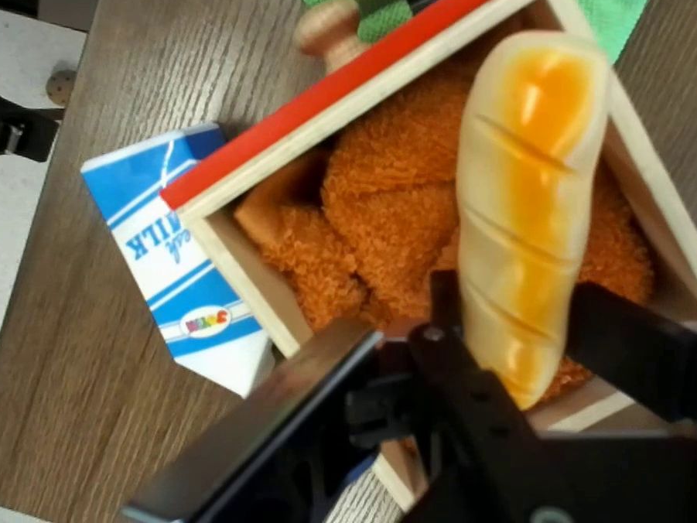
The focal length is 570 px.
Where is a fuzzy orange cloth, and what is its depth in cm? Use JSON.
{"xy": [357, 249], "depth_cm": 17.7}
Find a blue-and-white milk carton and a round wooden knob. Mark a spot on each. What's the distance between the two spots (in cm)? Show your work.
Blue-and-white milk carton: at (212, 332), depth ~ 20.7 cm
Round wooden knob: at (326, 38), depth ~ 17.1 cm
Difference in the image plane ~ 10.6 cm
Depth difference = 20.7 - 17.1 = 3.6 cm
Total distance = sqrt(difference in the image plane**2 + depth difference**2) = sqrt(10.6**2 + 3.6**2) = 11.2 cm
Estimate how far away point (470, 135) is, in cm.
13.7
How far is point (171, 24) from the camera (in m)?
0.214
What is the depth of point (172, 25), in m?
0.214
